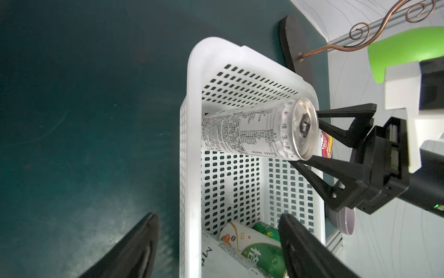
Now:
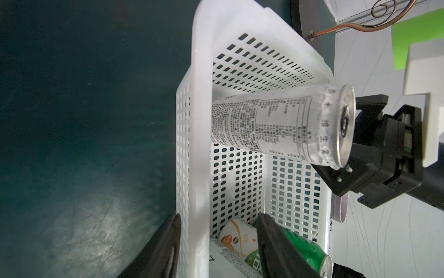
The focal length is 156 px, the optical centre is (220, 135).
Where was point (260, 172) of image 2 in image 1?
[257, 179]
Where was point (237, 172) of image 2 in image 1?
[235, 178]
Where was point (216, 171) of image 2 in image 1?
[215, 176]
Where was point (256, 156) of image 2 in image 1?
[252, 164]
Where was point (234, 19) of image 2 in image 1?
[218, 56]
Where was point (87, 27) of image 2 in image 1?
[116, 65]
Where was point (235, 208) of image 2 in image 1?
[234, 212]
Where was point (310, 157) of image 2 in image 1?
[279, 153]
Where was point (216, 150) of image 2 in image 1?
[215, 157]
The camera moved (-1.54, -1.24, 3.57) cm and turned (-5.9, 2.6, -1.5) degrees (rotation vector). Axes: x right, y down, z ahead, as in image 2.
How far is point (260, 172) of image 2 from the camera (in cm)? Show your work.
Match in image 1: (257, 179)
Lens distortion: small
With the camera's turn undone = (257, 179) rotated by (5.9, -2.6, 1.5) degrees = (248, 163)
Disparity in x = 248 − 260 = -12 px
Pixels from centre = 248 − 220 = 28 px
Depth = (focal length × move right − pixels from centre × move ahead) ÷ disparity = (156 × (-1.54) − 28 × 3.57) ÷ (-12) = (-240.24 − 99.96) ÷ (-12) = -340.2 ÷ (-12) = 28.3 cm
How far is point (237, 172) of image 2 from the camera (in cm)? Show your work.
Match in image 1: (235, 178)
Lens distortion: small
With the camera's turn undone = (235, 178) rotated by (5.9, -2.6, 1.5) degrees = (227, 161)
Disparity in y = 161 − 172 = -11 px
Pixels from centre = 161 − 135 = 26 px
Depth = (focal length × move down − pixels from centre × move ahead) ÷ disparity = (156 × (-1.24) − 26 × 3.57) ÷ (-11) = (-193.44 − 92.82) ÷ (-11) = -286.26 ÷ (-11) = 26.0 cm
